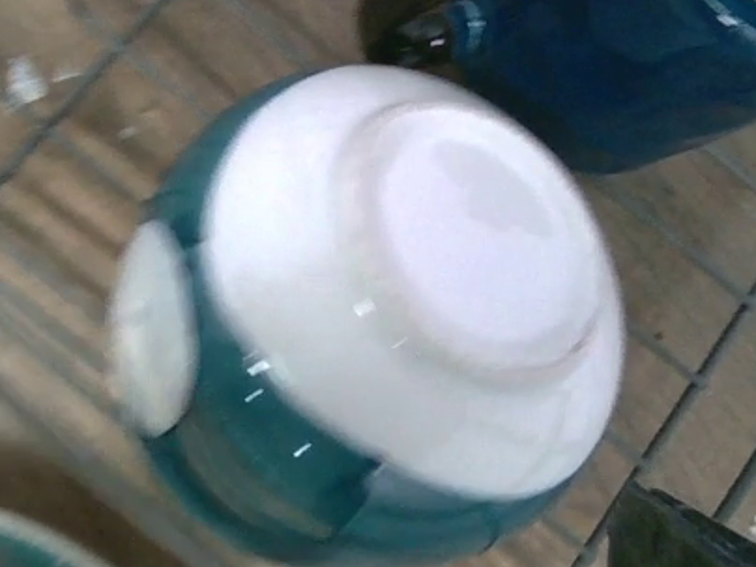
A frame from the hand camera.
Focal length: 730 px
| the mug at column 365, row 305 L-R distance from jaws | 12 mm to the right |
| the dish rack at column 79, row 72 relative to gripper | 63 mm to the left; 33 mm up; 147 mm forward |
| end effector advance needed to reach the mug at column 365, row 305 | 35 mm |
